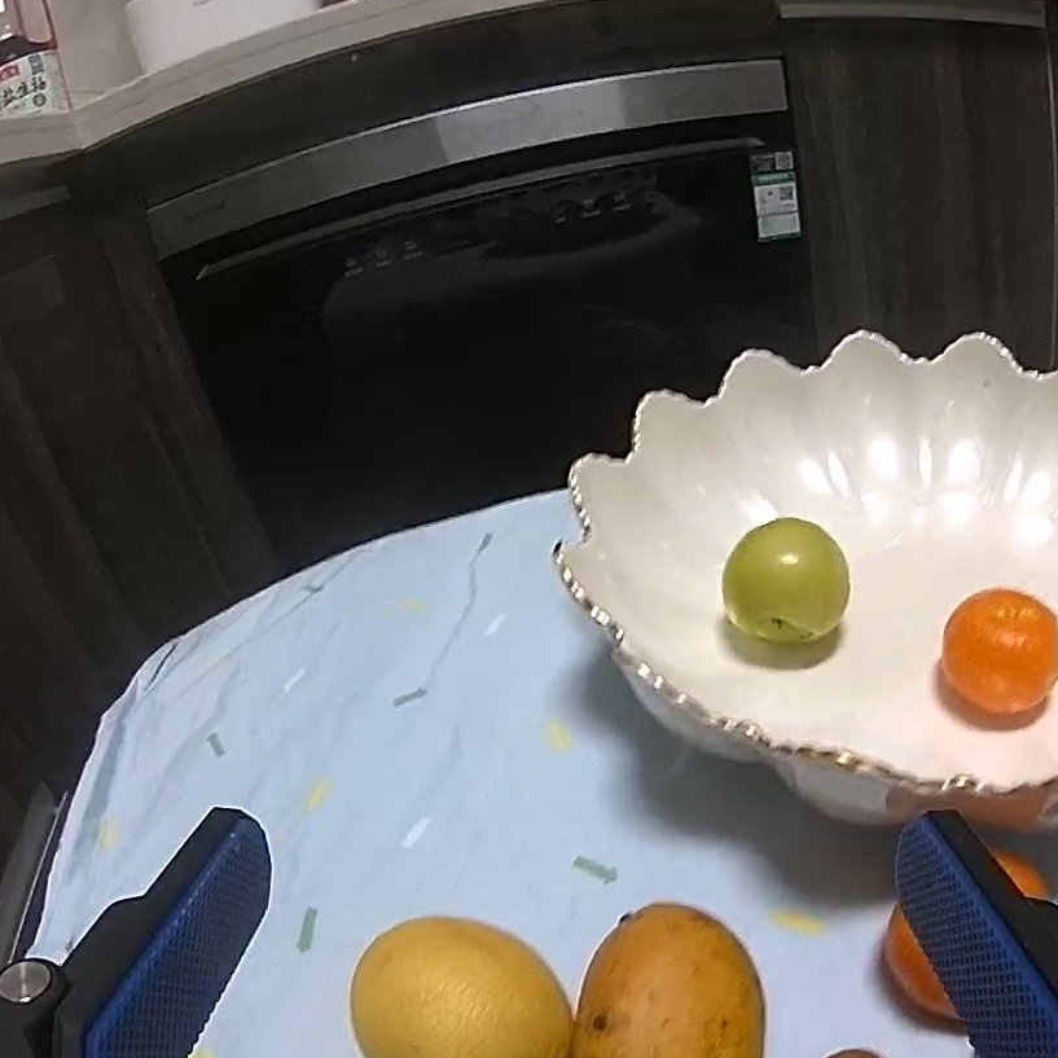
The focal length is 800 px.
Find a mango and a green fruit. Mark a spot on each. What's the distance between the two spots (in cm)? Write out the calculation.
Mango: at (674, 1041), depth ≈ 16.2 cm
Green fruit: at (784, 578), depth ≈ 27.6 cm
Difference across the image ≈ 12.0 cm
Depth difference = 27.6 - 16.2 = 11.4 cm
Straight-line distance = √(difference across the image² + depth difference²) = √(12.0² + 11.4²) = 16.6 cm
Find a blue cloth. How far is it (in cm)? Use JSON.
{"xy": [360, 750], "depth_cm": 30.4}
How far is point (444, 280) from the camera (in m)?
0.661
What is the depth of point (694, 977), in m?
0.175
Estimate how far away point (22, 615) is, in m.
0.408
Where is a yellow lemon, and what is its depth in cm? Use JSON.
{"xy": [460, 1018], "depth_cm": 16.0}
